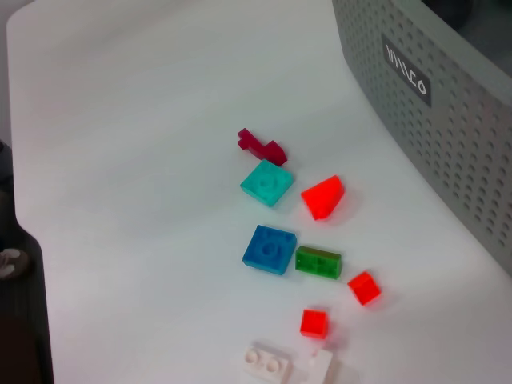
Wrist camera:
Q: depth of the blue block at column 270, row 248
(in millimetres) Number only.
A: 360
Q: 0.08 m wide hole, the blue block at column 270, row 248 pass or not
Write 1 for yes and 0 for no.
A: 1
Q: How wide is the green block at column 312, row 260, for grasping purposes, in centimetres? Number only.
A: 1.7
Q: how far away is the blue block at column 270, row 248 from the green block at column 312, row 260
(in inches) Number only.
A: 1.3
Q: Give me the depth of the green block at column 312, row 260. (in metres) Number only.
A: 0.346
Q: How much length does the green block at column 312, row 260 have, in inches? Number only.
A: 1.3
